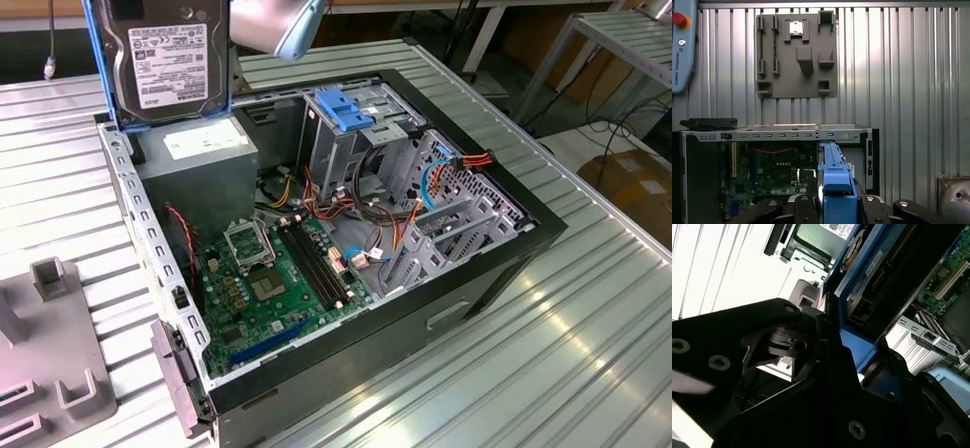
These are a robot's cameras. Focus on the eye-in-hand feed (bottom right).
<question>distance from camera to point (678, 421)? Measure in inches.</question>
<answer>2.7 inches</answer>
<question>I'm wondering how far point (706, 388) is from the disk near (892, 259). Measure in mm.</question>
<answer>104 millimeters</answer>
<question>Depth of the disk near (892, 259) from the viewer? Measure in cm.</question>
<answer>11.8 centimeters</answer>
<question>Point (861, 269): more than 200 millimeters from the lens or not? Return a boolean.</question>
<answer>false</answer>
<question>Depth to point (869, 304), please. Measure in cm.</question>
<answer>13.0 centimeters</answer>
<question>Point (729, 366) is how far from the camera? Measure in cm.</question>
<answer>7.1 centimeters</answer>
